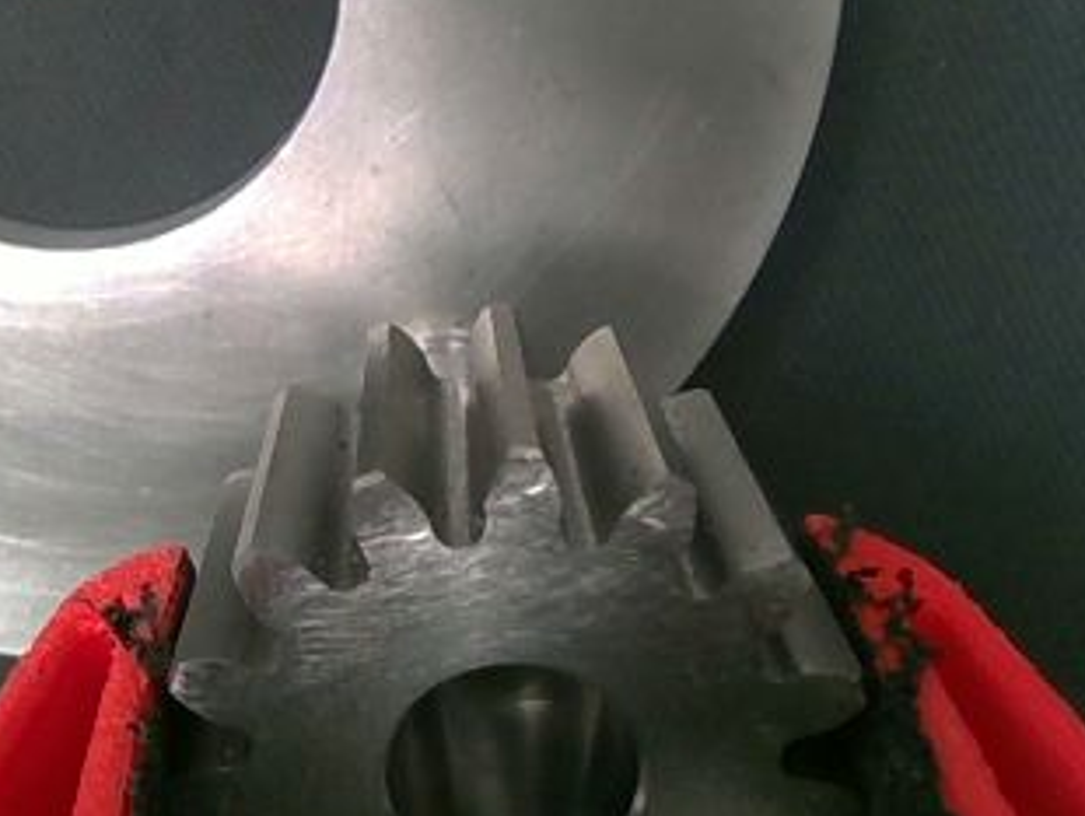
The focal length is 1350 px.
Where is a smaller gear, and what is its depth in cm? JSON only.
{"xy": [516, 747], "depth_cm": 8.5}
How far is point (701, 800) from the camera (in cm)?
7.9
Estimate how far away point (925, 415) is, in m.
0.135
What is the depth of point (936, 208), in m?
0.129
